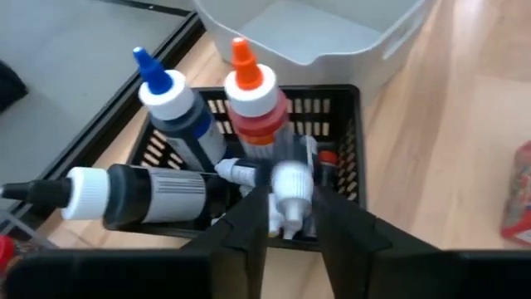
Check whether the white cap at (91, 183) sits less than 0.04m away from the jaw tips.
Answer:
Nope.
